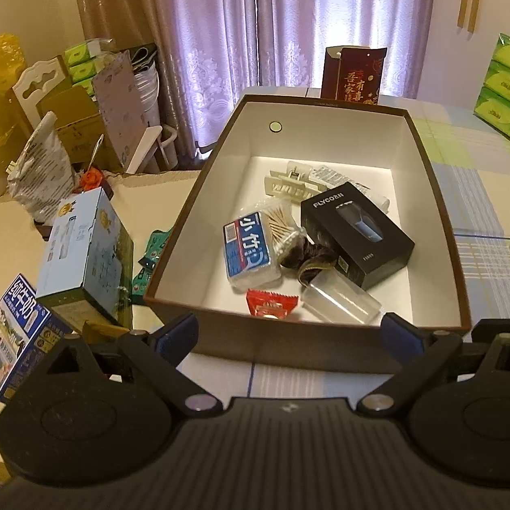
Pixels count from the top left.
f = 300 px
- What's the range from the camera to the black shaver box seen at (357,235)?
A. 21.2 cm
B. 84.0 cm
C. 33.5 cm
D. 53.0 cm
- C
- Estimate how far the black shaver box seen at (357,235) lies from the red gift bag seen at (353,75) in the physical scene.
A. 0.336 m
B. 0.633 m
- A
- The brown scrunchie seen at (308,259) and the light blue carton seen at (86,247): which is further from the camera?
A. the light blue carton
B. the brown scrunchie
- A
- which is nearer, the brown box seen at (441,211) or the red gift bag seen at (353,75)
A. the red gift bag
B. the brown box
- B
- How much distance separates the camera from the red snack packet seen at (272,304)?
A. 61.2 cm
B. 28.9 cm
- B
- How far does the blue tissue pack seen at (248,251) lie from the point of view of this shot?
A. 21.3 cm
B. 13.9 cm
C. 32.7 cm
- C
